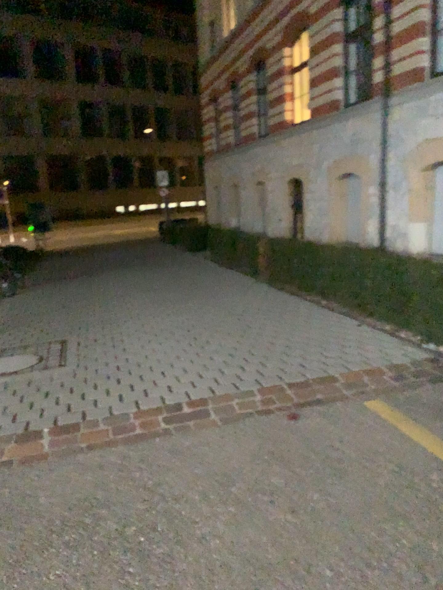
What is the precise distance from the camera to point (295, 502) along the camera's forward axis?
2428mm

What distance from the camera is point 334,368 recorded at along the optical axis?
4109mm

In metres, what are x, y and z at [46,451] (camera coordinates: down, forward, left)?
(1.07, 3.17, 1.14)

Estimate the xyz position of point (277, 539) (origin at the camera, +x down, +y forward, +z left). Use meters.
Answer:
(1.14, 2.18, -0.25)

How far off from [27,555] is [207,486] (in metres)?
0.92

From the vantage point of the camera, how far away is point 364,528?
2.21 m

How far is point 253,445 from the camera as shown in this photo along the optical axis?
3035 mm

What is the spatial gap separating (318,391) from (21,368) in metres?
2.89

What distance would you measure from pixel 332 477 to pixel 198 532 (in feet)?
2.64

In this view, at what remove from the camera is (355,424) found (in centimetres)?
320

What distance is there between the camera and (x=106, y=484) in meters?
2.74

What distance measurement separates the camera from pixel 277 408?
3539 millimetres

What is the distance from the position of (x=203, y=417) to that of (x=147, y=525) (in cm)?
120

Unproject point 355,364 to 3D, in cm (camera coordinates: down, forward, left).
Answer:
(65, 416, -116)

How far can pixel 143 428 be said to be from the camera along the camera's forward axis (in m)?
3.38

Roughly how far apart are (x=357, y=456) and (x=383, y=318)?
2447mm

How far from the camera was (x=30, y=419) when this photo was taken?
12.0 ft
